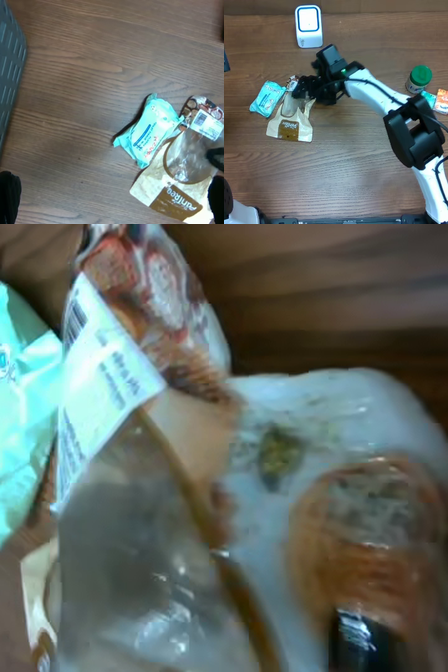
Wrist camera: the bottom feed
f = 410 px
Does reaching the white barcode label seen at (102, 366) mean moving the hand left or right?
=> left
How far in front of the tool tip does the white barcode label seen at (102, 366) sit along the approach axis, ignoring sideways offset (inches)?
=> 1
